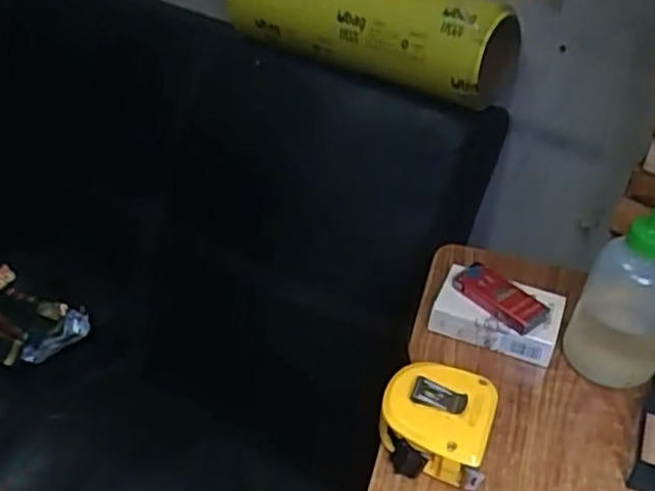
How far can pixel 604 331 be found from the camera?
1.522 ft

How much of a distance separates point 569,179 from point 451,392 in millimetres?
416

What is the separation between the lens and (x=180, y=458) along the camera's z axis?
0.848m

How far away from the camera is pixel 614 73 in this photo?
669 mm

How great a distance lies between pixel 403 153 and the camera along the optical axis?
0.768m

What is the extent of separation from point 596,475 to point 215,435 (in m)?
0.550

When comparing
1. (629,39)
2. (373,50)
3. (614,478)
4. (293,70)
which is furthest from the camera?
(293,70)

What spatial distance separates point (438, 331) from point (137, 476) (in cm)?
50.0

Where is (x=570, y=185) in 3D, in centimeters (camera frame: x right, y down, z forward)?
(26.7, -6.6, 75.2)

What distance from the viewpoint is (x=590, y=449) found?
42.2cm

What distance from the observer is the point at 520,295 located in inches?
19.21

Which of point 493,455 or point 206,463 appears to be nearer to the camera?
point 493,455

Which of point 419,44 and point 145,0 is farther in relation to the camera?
point 145,0

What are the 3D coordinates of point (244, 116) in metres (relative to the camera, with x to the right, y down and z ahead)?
(-0.104, -0.163, 0.906)

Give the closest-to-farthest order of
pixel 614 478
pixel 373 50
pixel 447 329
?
pixel 614 478, pixel 447 329, pixel 373 50

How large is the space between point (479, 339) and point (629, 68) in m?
0.347

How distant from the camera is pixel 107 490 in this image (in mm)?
828

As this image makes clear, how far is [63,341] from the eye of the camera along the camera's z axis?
974 millimetres

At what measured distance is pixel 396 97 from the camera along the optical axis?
0.726 meters

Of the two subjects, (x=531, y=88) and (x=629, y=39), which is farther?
(x=531, y=88)

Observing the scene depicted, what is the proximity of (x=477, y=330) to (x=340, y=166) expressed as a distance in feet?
1.267

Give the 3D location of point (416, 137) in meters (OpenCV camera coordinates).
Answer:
(0.096, -0.115, 0.749)

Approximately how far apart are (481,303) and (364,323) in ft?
0.957
